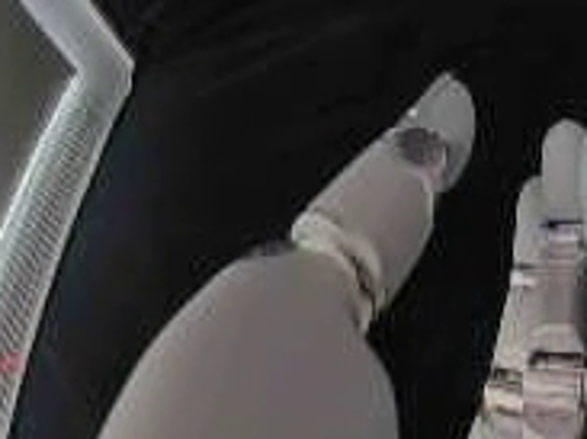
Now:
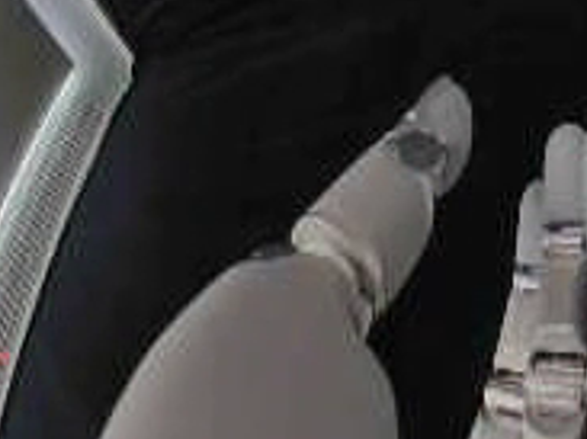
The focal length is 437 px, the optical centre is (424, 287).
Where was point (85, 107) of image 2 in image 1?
[87, 112]
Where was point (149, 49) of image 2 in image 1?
[149, 53]
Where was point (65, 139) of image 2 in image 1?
[67, 144]
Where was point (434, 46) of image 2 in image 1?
[435, 43]
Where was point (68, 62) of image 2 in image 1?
[70, 68]
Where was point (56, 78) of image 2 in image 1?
[57, 85]
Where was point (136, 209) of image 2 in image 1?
[139, 212]
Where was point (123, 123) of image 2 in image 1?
[125, 128]
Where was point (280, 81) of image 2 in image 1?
[281, 81]
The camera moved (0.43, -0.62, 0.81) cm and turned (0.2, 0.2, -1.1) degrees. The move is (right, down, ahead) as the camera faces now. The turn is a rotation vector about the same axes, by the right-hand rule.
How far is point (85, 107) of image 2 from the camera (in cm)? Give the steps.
In image 1: (87, 112)
Lens distortion: too large to triangulate
Depth ~ 124.4 cm
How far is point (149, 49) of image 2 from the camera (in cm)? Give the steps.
In image 1: (149, 53)
Lens distortion: too large to triangulate
Depth ~ 139.1 cm
